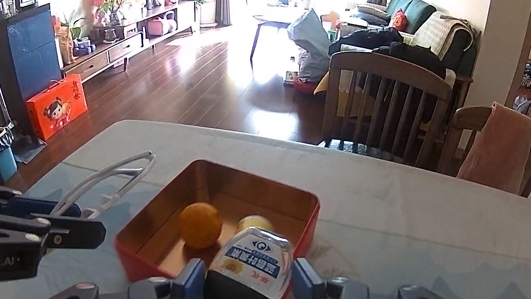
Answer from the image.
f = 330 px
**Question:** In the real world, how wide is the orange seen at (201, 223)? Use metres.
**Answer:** About 0.051 meters

